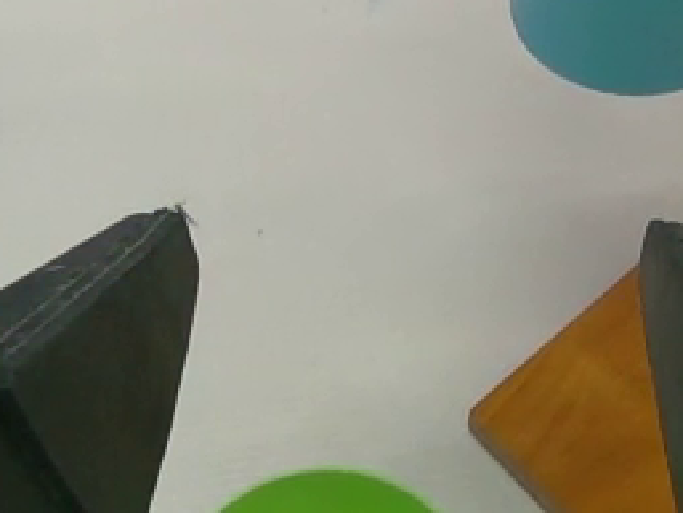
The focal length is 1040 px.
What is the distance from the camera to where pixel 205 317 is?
503 mm

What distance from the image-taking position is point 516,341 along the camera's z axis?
0.488 m

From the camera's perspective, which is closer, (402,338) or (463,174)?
(402,338)

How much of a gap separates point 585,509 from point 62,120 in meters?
0.334

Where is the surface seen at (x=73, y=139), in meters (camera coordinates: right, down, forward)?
(-0.141, -0.063, 0.561)

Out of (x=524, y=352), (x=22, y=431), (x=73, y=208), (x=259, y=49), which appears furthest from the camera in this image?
(x=259, y=49)

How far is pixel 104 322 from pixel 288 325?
1.243ft

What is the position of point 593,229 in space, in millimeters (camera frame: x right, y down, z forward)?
(127, -13, 518)

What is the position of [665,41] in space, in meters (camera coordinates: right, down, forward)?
(0.104, -0.069, 0.321)

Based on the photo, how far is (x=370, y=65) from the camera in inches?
22.89

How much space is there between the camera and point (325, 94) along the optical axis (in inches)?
22.46

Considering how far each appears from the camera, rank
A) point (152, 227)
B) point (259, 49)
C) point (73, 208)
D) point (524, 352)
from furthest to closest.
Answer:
point (259, 49) > point (73, 208) > point (524, 352) > point (152, 227)

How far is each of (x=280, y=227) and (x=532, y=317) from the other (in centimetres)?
13.2

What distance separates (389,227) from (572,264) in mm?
93

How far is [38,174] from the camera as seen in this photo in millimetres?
551

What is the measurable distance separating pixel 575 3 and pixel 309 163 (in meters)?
0.247

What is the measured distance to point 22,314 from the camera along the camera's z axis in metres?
0.108

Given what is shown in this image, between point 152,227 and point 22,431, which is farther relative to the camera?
point 152,227

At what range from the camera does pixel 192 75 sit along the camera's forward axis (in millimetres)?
581

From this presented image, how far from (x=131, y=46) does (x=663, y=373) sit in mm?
510

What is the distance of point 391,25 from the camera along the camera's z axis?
1.961 ft

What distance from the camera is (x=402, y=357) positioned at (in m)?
0.487

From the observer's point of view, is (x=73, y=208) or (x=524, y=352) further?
(x=73, y=208)
